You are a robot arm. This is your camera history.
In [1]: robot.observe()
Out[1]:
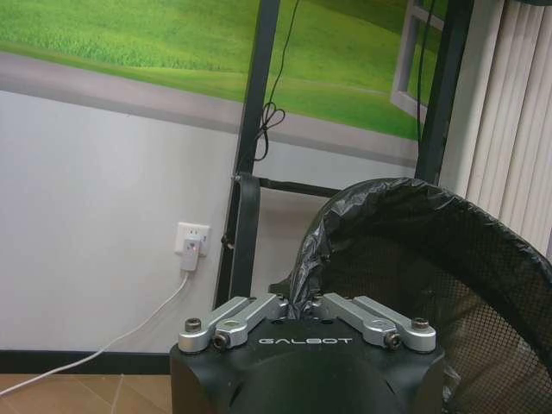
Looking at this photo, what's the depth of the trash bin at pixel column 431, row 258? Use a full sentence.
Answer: The estimated depth of the trash bin at pixel column 431, row 258 from the camera is 297 mm.
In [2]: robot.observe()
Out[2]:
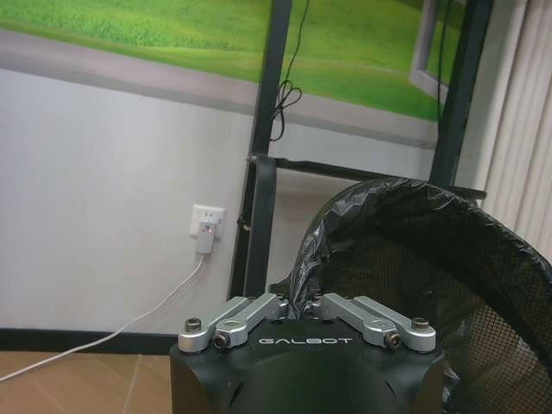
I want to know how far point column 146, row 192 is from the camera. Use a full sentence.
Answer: The range from the camera to point column 146, row 192 is 882 mm.
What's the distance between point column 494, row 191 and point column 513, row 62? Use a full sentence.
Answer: The distance from point column 494, row 191 to point column 513, row 62 is 349 mm.
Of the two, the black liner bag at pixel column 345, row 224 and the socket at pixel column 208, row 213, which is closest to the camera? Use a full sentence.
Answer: Of the black liner bag at pixel column 345, row 224 and the socket at pixel column 208, row 213, nearest the camera position is the black liner bag.
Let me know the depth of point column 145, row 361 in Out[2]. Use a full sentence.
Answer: Seen from the camera, point column 145, row 361 in Out[2] lies at a depth of 917 mm.
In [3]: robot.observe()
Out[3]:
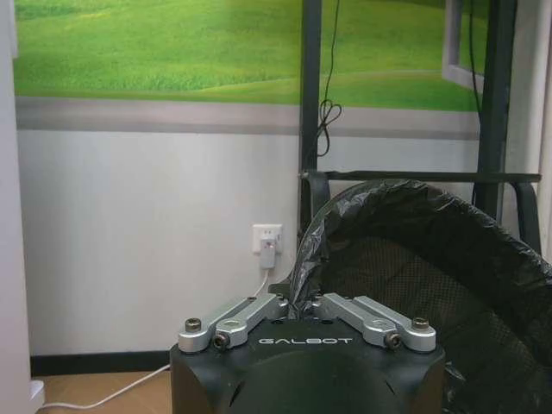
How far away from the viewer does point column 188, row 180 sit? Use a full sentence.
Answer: The estimated depth of point column 188, row 180 from the camera is 957 mm.
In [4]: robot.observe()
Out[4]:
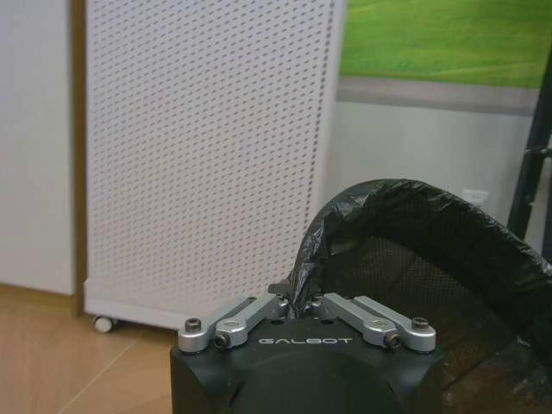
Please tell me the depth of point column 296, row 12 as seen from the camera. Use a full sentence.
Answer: The distance from the camera to point column 296, row 12 is 665 mm.
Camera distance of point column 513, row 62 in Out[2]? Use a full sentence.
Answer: Along the camera's viewing axis, point column 513, row 62 in Out[2] is 909 mm out.
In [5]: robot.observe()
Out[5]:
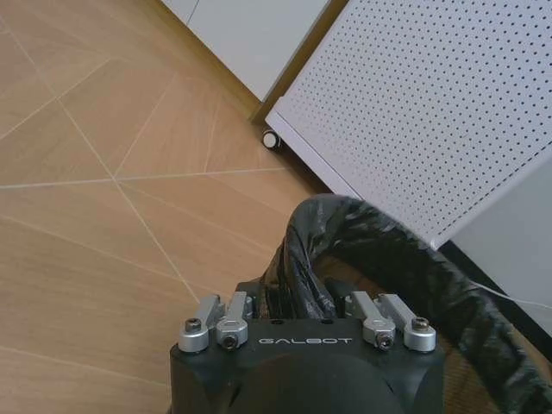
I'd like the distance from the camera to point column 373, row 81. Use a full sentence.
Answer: The picture puts point column 373, row 81 at a depth of 791 mm.
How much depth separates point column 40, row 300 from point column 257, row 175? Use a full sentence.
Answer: Along the optical axis, point column 257, row 175 is offset behind point column 40, row 300 by 486 mm.
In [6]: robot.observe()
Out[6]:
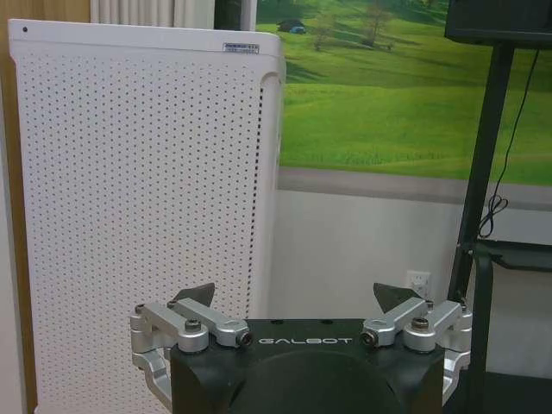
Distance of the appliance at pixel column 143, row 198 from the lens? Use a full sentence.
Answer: The distance from the camera to the appliance at pixel column 143, row 198 is 734 mm.
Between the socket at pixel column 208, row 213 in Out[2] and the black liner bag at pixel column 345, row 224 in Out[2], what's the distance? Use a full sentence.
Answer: Measured in 3D, the distance from the socket at pixel column 208, row 213 in Out[2] to the black liner bag at pixel column 345, row 224 in Out[2] is 711 mm.
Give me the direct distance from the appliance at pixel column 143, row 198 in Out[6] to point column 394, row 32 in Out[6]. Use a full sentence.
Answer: The actual distance between the appliance at pixel column 143, row 198 in Out[6] and point column 394, row 32 in Out[6] is close to 946 mm.
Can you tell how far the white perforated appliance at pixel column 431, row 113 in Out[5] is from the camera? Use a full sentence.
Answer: The depth of the white perforated appliance at pixel column 431, row 113 in Out[5] is 733 mm.
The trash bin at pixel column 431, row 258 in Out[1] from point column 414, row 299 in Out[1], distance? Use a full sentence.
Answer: Point column 414, row 299 in Out[1] lies at a distance from the trash bin at pixel column 431, row 258 in Out[1] of about 40 mm.
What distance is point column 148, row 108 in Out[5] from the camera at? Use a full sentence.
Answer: From the lens, point column 148, row 108 in Out[5] is about 752 mm away.
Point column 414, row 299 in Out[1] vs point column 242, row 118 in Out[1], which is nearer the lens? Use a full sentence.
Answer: The nearer to the camera, of point column 414, row 299 in Out[1] and point column 242, row 118 in Out[1], is point column 414, row 299 in Out[1].
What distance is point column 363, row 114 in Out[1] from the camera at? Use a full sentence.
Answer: The distance between the camera and point column 363, row 114 in Out[1] comes out to 1006 mm.
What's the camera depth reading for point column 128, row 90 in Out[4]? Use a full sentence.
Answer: The picture puts point column 128, row 90 in Out[4] at a depth of 749 mm.
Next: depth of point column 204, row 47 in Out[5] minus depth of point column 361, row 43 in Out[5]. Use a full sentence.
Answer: The distance from the camera to point column 204, row 47 in Out[5] exceeds that to point column 361, row 43 in Out[5] by 328 mm.
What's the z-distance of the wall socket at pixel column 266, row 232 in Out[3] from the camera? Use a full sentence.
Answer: From the lens, the wall socket at pixel column 266, row 232 in Out[3] is about 987 mm away.
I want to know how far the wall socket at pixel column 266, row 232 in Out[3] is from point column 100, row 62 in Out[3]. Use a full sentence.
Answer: The distance separating the wall socket at pixel column 266, row 232 in Out[3] and point column 100, row 62 in Out[3] is roughly 642 mm.
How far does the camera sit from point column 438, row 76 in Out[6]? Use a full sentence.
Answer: From where the picture was taken, point column 438, row 76 in Out[6] is about 1108 mm away.
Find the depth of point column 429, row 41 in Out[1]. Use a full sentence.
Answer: Measured from the camera, point column 429, row 41 in Out[1] is 1027 mm away.
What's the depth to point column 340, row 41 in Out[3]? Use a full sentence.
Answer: From the lens, point column 340, row 41 in Out[3] is about 962 mm away.
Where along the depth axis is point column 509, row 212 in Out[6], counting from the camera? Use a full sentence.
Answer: From the lens, point column 509, row 212 in Out[6] is about 1171 mm away.
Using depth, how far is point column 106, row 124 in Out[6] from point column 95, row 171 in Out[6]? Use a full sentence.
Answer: A string stretched from point column 106, row 124 in Out[6] to point column 95, row 171 in Out[6] would measure 104 mm.
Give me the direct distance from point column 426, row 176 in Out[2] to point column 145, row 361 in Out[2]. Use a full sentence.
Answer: The Euclidean distance from point column 426, row 176 in Out[2] to point column 145, row 361 in Out[2] measures 976 mm.
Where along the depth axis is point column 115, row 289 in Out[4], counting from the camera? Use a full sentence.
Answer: The camera is separated from point column 115, row 289 in Out[4] by 851 mm.
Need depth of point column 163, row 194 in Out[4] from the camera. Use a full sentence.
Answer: The depth at point column 163, row 194 in Out[4] is 780 mm.
